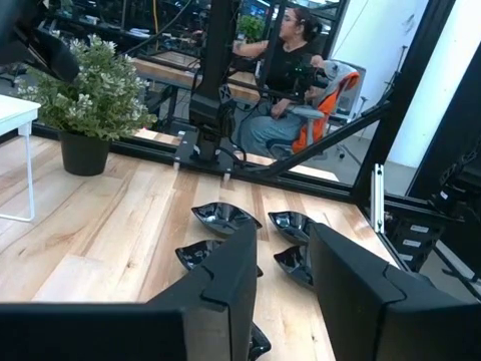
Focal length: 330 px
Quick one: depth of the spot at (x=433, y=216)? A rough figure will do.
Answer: about 29 in
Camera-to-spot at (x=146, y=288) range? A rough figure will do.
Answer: about 15 in
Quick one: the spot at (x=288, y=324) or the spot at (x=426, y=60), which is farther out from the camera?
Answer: the spot at (x=426, y=60)
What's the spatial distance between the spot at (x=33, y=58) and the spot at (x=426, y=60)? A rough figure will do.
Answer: about 24 in
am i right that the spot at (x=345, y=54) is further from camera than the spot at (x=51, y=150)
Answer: yep
